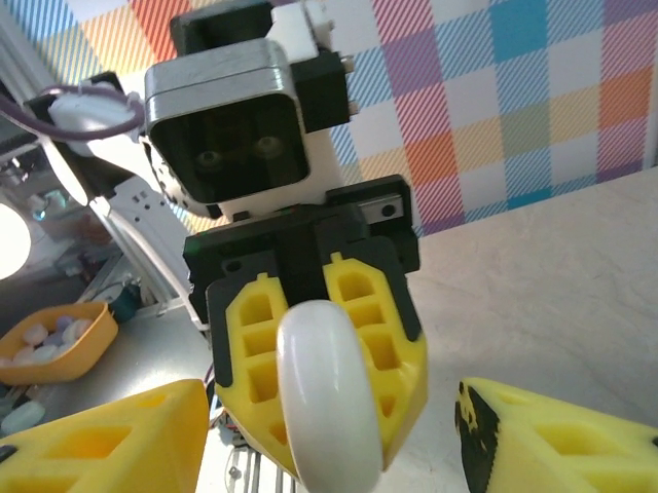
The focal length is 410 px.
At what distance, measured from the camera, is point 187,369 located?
0.663m

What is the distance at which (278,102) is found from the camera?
4.24 inches

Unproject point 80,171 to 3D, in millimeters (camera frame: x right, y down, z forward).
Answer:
(-252, -80, 415)

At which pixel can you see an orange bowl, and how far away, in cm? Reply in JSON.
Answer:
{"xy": [81, 353], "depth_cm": 71.3}

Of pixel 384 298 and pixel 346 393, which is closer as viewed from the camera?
pixel 346 393

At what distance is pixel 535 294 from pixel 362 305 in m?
0.523

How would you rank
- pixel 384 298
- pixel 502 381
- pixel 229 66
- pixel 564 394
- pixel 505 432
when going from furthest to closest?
pixel 502 381 > pixel 564 394 > pixel 384 298 > pixel 229 66 > pixel 505 432

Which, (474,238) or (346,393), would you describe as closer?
(346,393)

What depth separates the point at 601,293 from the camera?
1.736 feet

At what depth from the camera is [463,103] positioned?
2.302ft

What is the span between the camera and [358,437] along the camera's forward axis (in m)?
0.083

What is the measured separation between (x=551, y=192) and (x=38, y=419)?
101.9 cm

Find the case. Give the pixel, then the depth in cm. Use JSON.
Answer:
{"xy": [329, 401], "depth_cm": 8.3}

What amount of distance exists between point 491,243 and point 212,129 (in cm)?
65.6

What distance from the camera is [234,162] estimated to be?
124 millimetres

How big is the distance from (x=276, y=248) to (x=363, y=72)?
59.5 cm

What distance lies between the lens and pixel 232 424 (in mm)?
533

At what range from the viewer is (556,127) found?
0.734 m

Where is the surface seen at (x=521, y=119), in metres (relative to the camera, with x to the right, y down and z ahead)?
(0.356, -0.231, 0.722)
